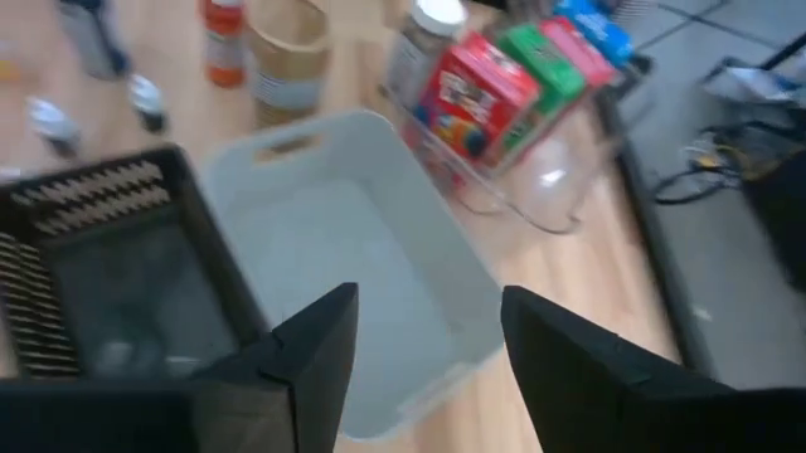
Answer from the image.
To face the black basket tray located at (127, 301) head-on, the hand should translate 19.1 cm to the left and 8.3 cm down.
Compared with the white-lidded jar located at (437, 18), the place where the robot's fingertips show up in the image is lower.
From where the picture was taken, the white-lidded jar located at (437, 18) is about 33.5 cm away.
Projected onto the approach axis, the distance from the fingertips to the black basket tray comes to 13.8 cm.
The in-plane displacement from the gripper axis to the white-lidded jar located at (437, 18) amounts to 1.9 cm to the right and 10.1 cm up.
